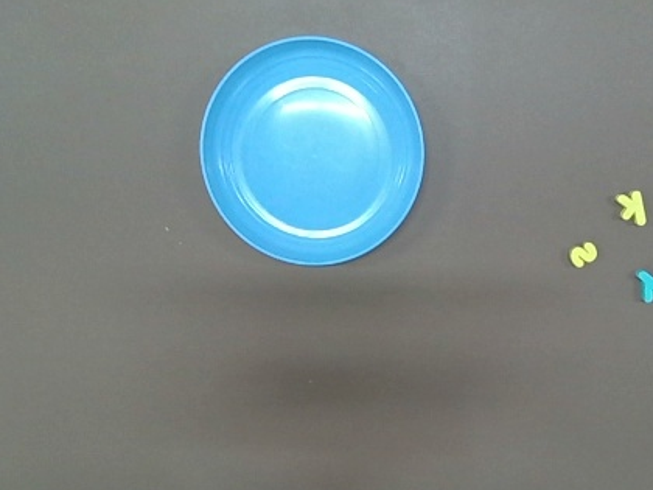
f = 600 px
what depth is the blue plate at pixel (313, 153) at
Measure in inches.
Close to 22.1 inches.
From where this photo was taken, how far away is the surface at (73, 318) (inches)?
I'd say 24.0 inches.
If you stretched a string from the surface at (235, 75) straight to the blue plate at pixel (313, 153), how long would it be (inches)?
Estimated: 3.7 inches.
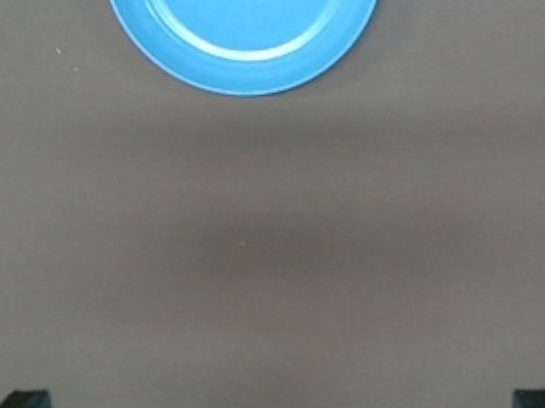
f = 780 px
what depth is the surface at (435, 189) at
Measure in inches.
Close to 23.5 inches.
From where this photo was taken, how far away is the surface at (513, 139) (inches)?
I'd say 22.9 inches.
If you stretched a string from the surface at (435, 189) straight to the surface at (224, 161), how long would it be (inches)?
Estimated: 6.4 inches.
